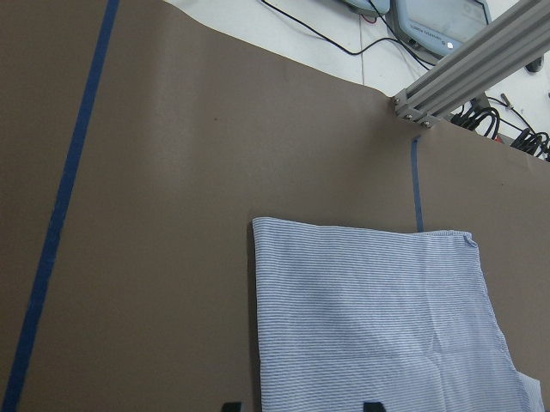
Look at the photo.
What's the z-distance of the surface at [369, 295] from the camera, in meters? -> 0.432 m
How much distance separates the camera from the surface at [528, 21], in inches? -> 15.5 in
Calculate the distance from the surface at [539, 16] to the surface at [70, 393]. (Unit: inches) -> 20.7 in
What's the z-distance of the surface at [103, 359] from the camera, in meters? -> 0.302 m
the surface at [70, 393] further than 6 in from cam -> yes
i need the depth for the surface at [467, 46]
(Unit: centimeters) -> 44.9 cm
